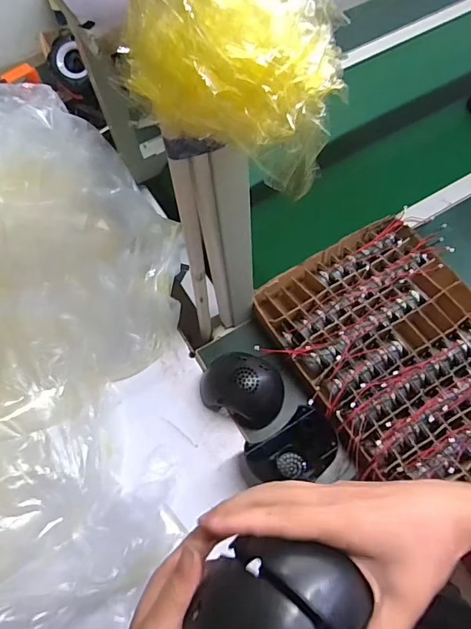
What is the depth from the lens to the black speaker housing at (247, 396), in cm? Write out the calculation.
Opposite edges: (207, 367), (281, 409)
Actual size across the view ≈ 13.1 cm
Size in the image = √((281 − 207)² + (409 − 367)²) = 85 px
Focal length ≈ 440 px
Distance = focal length × actual size ÷ size in the image = 440 × 13.1 ÷ 85 = 67.8 cm
